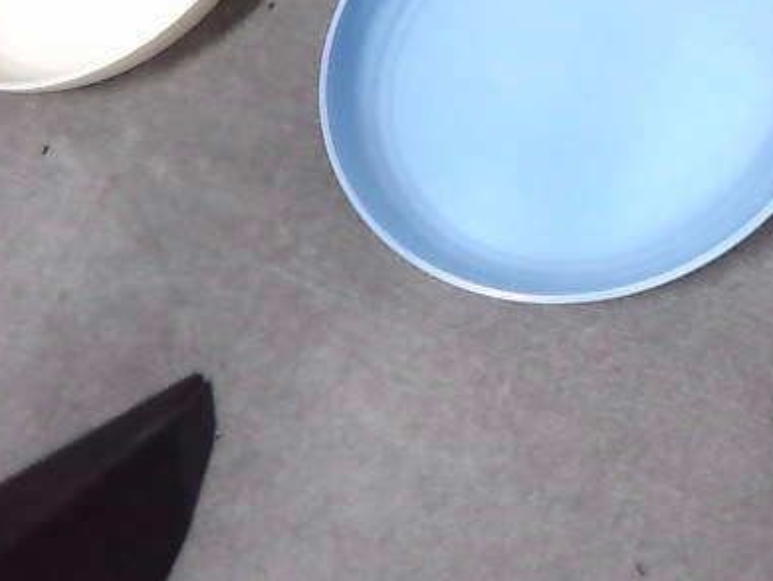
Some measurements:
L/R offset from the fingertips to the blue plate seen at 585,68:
3.3 centimeters right
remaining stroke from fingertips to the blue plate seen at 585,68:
24.3 centimeters
